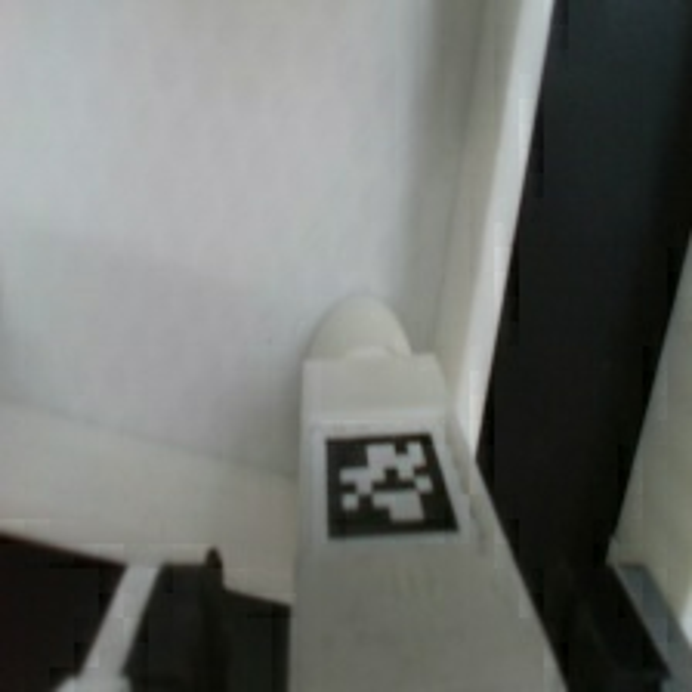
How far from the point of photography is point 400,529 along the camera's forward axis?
74 millimetres

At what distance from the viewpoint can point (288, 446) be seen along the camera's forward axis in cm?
14.9

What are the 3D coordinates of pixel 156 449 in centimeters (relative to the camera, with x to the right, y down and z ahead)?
(-5.7, 1.8, 14.3)

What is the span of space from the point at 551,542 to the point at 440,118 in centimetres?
8.8

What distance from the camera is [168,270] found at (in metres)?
0.14

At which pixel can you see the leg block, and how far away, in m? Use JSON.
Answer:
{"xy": [387, 434], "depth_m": 0.093}

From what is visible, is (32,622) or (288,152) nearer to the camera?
(288,152)

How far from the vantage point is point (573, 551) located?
0.16 m

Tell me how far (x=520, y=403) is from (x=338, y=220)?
0.07m

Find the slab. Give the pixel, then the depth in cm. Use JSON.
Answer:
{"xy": [186, 217], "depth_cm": 13.5}

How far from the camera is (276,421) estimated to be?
0.482 ft

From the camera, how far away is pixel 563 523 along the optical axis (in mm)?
162

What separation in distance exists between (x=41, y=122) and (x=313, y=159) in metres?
0.07

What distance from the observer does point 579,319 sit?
0.491ft

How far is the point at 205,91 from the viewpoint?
129 mm

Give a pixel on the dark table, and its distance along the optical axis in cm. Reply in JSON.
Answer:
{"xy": [603, 341], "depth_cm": 15.2}

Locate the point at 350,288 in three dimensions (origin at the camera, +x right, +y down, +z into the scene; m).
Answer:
(0.000, -0.008, 0.142)
